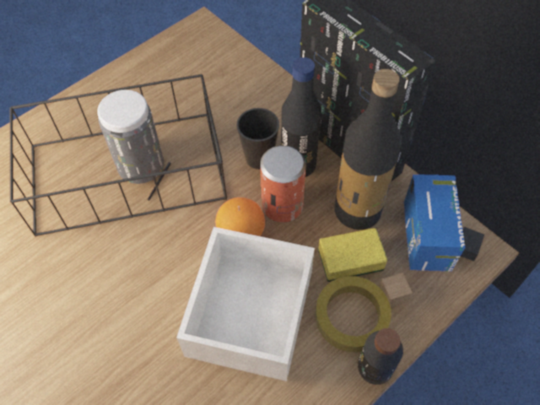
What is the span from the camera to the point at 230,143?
3.460ft

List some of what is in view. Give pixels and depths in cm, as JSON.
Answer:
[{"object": "bin", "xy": [247, 304], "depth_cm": 89.3}]

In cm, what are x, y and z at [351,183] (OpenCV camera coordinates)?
(11.6, -2.7, 86.6)

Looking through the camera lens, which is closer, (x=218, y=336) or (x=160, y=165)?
(x=218, y=336)

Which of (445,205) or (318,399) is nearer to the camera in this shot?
(318,399)

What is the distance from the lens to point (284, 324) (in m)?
0.876

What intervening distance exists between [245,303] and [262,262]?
6.8 cm

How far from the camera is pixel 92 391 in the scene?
83.1 cm

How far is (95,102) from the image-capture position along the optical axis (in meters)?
1.107

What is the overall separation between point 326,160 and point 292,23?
4.487 feet

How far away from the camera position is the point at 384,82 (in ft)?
2.369

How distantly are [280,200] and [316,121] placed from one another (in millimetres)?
130

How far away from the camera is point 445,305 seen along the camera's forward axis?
2.926 ft

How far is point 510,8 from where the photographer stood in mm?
1117

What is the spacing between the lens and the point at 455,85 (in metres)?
1.344

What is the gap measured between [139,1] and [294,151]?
169.1cm

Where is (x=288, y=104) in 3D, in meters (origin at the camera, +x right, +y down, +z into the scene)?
(0.027, -0.144, 0.890)

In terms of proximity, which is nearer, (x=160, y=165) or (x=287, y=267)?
(x=287, y=267)
